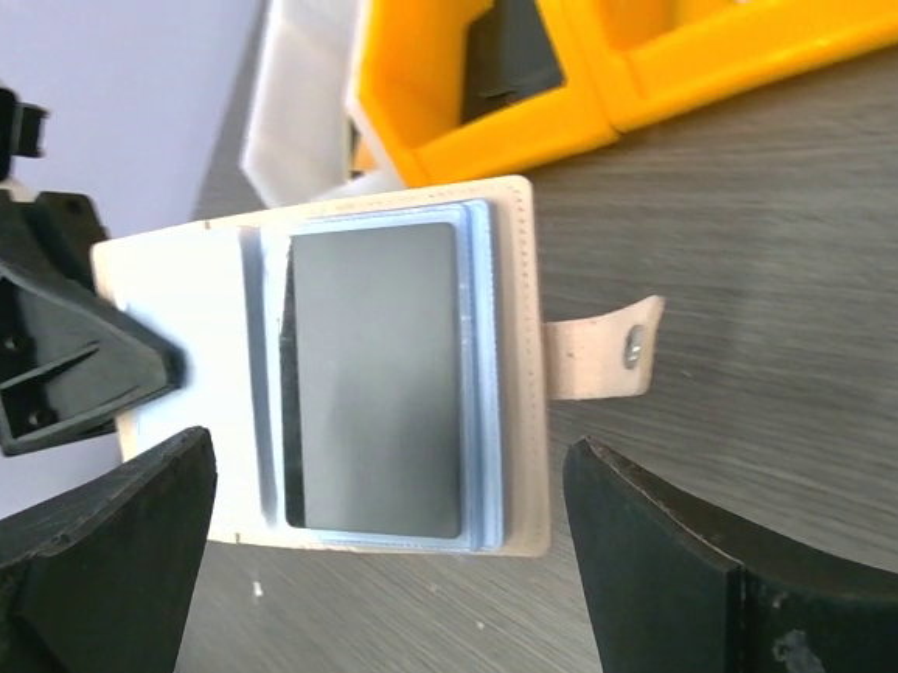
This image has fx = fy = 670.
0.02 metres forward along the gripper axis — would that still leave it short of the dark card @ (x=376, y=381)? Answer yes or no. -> Yes.
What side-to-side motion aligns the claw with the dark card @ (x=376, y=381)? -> 0.004 metres to the left.
